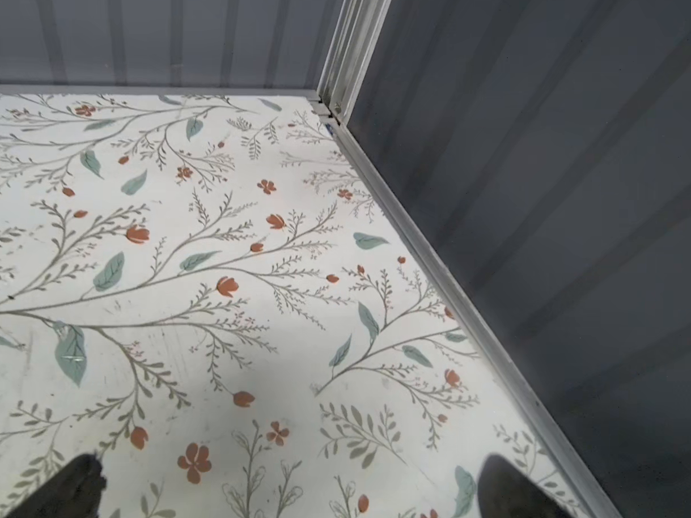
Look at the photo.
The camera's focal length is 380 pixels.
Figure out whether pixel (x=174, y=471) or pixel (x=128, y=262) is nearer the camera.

Pixel (x=174, y=471)

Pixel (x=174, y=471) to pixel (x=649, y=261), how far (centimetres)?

About 30.7 cm

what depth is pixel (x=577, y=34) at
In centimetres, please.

About 28.4 cm

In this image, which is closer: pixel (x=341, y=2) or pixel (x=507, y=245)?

Pixel (x=507, y=245)

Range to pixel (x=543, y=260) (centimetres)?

About 32.8 cm

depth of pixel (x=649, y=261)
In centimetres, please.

About 27.3 cm

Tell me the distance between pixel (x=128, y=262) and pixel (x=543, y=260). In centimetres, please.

About 31.3 cm

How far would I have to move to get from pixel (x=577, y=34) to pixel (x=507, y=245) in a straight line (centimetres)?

About 15.0 cm

